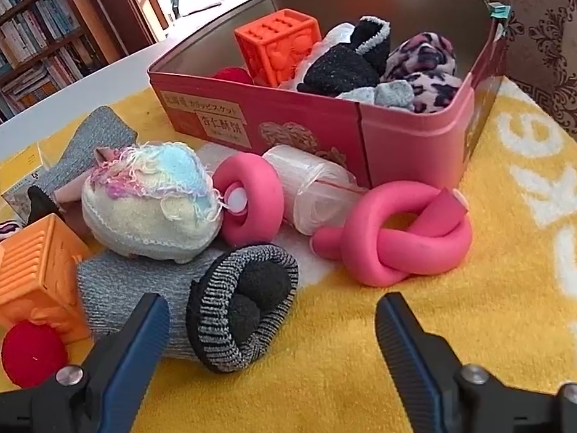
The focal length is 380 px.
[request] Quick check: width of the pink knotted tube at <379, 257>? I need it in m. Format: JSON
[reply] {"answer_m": 0.042}
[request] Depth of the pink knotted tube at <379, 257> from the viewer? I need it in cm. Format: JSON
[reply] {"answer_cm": 15.1}
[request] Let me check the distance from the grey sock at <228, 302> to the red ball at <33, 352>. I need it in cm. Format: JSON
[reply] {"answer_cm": 11.8}
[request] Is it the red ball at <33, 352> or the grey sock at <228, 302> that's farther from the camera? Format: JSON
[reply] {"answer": "red ball"}
